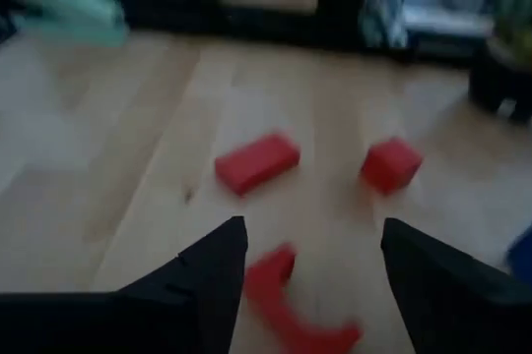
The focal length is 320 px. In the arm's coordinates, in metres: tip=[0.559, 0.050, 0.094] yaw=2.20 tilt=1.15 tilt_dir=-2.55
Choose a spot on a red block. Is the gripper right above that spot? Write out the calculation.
Red block: pixel (251, 165)
Where the gripper would land: (287, 322)
Gap right in the image ≈ -0.026 m
Gap up in the image ≈ 0.107 m
Image right, in the arm's axes = (cos(yaw), sin(yaw)) = (cos(2.20), sin(2.20)) = (-0.589, 0.808)
Image up, in the arm's axes = (-sin(yaw), cos(yaw)) = (-0.808, -0.589)
Move = gap right · image right + gap up · image up = -0.026 · (-0.589, 0.808) + 0.107 · (-0.808, -0.589) = (-0.071, -0.084) m
Goal = tip + move = (0.559, 0.050) + (-0.071, -0.084) = (0.488, -0.034) m
Distance to move = √((-0.071)² + (-0.084)²) = 0.110 m
Lined up (within 0.02 m)? 0.110 ≥ 0.02, so no
